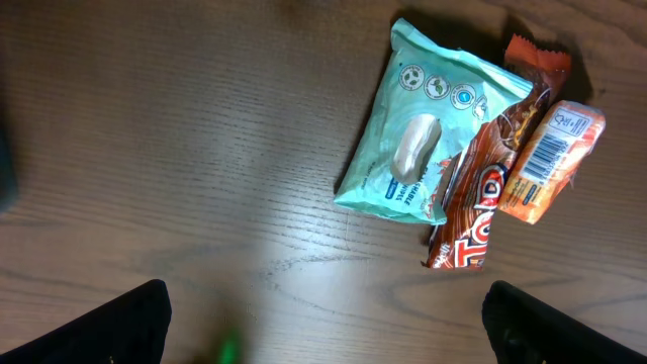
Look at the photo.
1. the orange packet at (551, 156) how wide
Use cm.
~3.5 centimetres.
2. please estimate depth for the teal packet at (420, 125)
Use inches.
~7.4 inches.
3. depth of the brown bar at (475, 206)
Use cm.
~22.1 centimetres.
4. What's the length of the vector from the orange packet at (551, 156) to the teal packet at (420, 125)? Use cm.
~9.0 centimetres.
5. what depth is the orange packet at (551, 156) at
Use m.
~0.204 metres.
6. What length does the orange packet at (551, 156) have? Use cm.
~7.9 centimetres.
